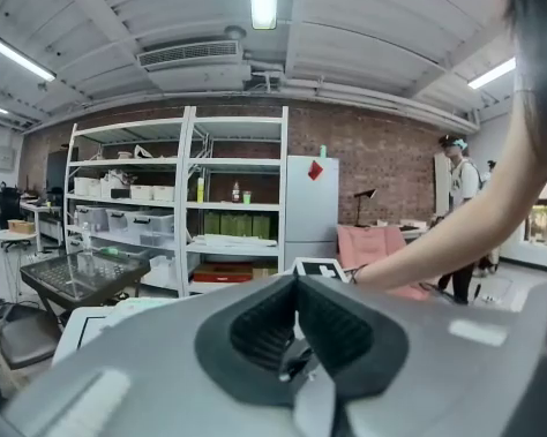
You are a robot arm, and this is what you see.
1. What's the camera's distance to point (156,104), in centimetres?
The camera is 213.6 cm from point (156,104).
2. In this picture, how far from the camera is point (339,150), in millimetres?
Looks like 2209 mm.
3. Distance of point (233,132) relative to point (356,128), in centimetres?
Straight line: 175.2 cm.
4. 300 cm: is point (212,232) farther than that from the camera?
No
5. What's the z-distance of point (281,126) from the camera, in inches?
Point (281,126) sits about 64.6 in away.
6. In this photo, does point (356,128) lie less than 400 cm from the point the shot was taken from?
Yes
